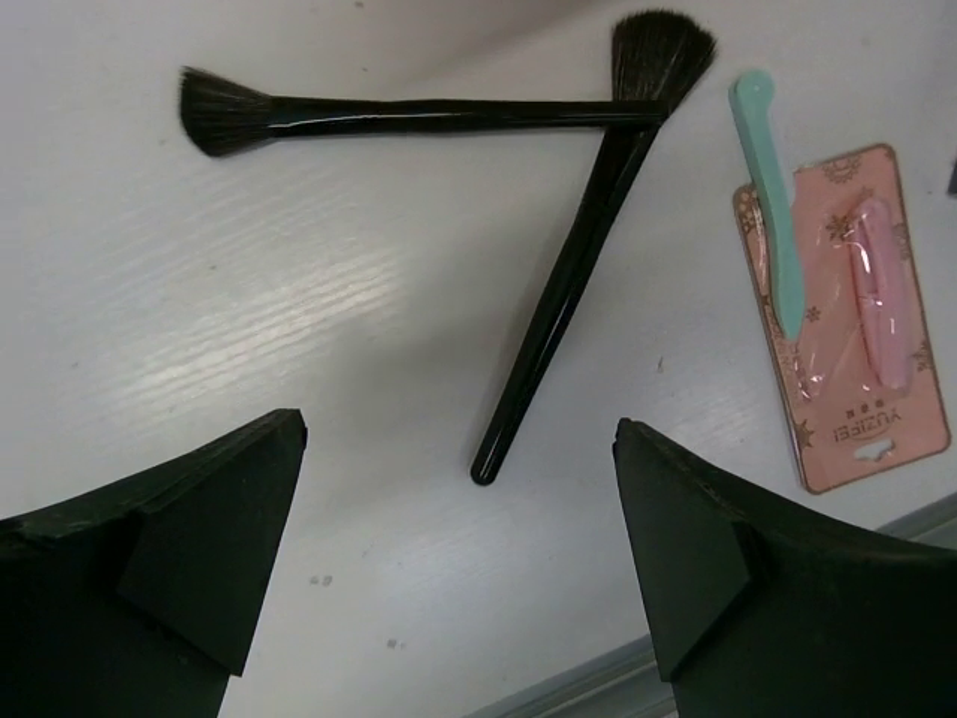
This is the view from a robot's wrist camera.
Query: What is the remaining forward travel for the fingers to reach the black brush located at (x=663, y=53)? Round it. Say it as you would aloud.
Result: fifteen centimetres
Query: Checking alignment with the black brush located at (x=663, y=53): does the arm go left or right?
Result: right
